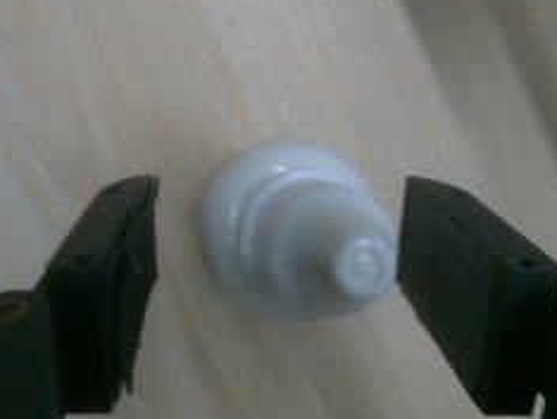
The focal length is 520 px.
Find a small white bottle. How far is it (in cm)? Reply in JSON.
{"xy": [303, 251], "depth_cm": 11.3}
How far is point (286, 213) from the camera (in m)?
0.118
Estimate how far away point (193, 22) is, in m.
0.134
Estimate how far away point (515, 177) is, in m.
0.140
